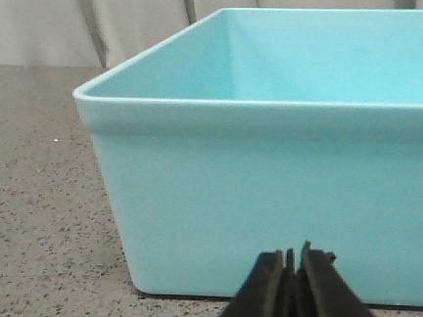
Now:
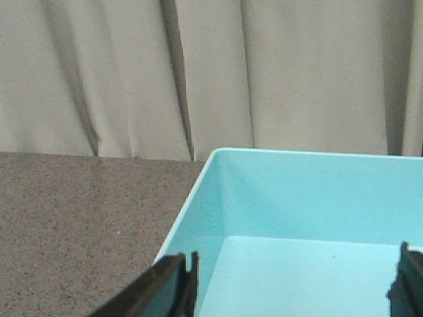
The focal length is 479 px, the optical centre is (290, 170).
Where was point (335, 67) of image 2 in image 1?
out of view
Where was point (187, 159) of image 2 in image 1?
hidden
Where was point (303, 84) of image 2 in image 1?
out of view
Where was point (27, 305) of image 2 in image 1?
[33, 151]
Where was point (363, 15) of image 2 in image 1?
out of view
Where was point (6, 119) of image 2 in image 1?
[14, 30]
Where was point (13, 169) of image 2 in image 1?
[21, 75]
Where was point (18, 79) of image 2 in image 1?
out of view
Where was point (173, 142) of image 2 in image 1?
hidden
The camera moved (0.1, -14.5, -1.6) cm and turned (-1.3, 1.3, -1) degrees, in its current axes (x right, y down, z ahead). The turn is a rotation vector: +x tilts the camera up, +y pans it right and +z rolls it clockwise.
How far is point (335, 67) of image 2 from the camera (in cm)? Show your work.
Same point in image 1: out of view, so can't triangulate
Depth by eye ≈ 60.6 cm
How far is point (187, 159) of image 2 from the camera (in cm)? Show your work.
Same point in image 1: hidden, so can't triangulate
Depth by eye ≈ 68.3 cm
